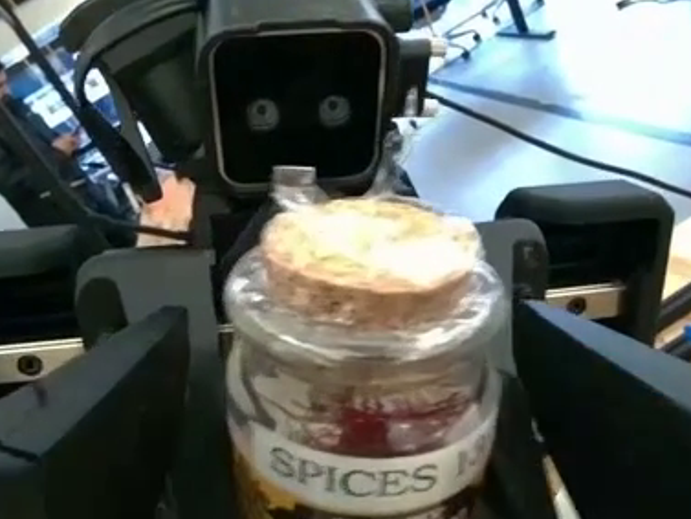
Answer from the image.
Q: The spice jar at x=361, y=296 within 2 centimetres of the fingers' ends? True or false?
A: false
